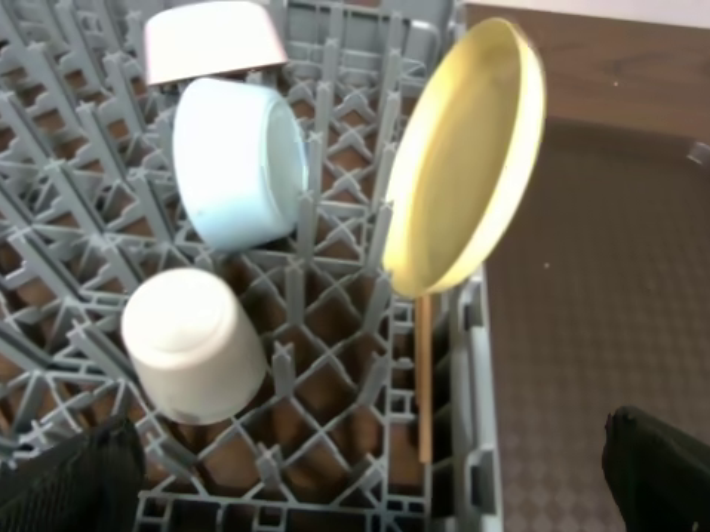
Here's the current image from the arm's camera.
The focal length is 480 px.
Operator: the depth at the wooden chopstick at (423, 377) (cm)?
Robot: 33.0 cm
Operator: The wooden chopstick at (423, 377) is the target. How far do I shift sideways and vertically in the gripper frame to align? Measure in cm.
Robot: right by 4.0 cm / down by 14.0 cm
